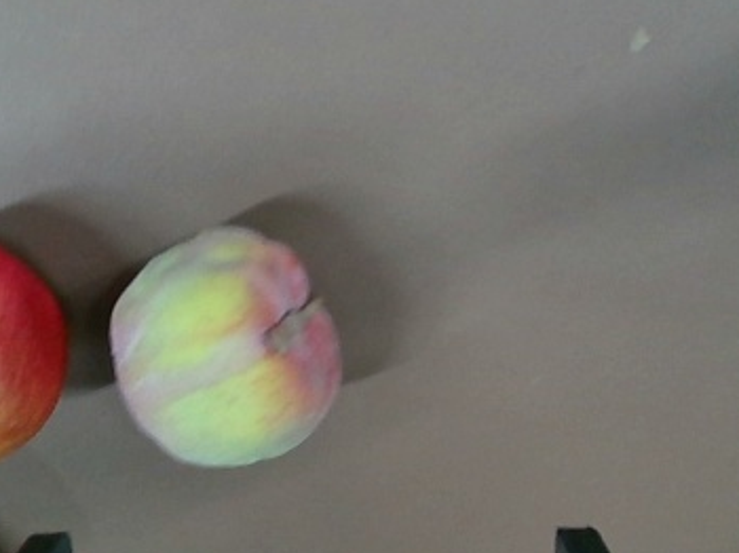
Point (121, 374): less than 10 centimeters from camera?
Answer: no
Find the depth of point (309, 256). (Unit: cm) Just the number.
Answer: 30.7
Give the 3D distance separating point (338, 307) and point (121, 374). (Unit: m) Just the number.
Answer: 0.090
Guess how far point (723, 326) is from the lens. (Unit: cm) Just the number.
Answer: 31.5
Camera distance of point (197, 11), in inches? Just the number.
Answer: 10.8
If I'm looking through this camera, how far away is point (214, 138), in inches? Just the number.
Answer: 11.5
